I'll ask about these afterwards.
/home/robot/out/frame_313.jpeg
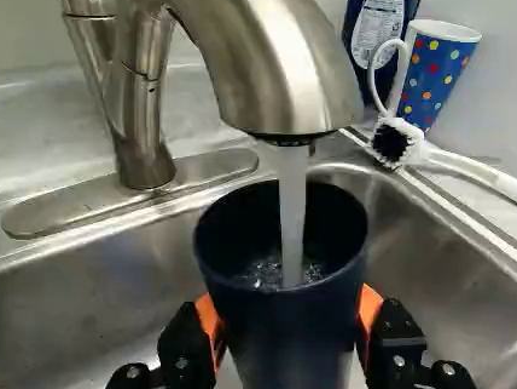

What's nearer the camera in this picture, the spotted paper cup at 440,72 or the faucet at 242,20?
the faucet
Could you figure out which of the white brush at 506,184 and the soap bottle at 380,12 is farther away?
the soap bottle
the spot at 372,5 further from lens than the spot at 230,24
yes
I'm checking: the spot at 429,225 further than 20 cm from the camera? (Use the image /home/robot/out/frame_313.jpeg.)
yes
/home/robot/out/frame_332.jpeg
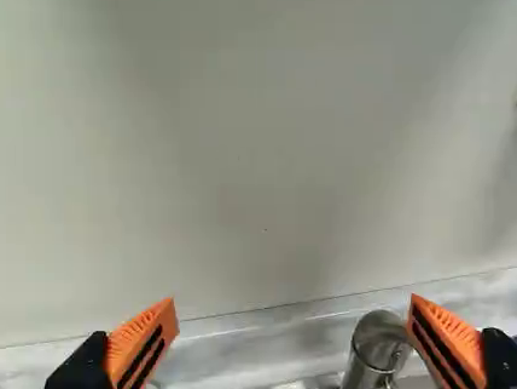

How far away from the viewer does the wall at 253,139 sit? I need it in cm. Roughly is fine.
23 cm
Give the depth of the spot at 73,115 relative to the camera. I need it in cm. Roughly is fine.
21 cm
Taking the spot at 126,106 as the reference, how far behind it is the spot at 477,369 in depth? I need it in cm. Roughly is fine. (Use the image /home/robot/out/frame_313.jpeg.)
7 cm
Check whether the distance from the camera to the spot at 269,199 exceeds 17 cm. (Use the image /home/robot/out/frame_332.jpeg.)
yes
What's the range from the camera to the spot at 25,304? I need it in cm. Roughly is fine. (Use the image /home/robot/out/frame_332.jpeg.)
30 cm
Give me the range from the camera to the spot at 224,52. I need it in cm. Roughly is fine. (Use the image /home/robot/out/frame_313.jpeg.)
11 cm
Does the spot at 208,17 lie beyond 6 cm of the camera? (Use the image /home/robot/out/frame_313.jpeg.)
yes
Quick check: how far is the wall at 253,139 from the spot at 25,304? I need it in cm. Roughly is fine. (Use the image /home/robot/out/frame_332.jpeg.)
29 cm
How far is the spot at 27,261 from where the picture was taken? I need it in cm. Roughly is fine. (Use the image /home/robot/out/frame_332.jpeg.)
27 cm
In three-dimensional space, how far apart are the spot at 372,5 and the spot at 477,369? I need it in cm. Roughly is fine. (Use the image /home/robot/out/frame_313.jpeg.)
48 cm
